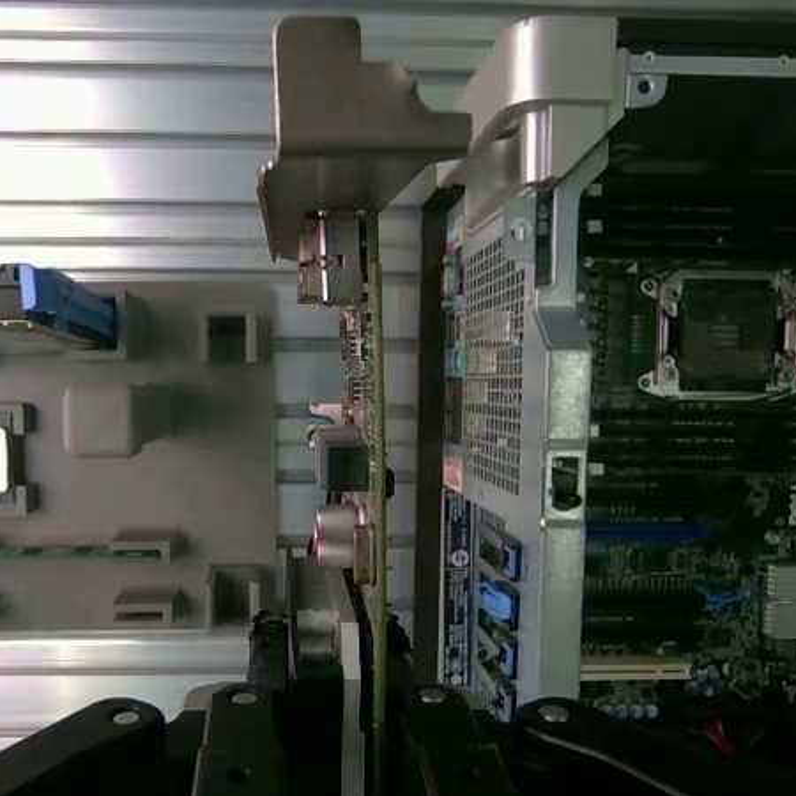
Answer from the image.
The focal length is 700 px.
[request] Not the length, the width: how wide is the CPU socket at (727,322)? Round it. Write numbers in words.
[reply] Eight centimetres
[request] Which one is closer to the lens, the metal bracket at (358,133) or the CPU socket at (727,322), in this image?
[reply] The metal bracket
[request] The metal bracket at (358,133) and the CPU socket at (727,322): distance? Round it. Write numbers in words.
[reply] Thirty-nine centimetres
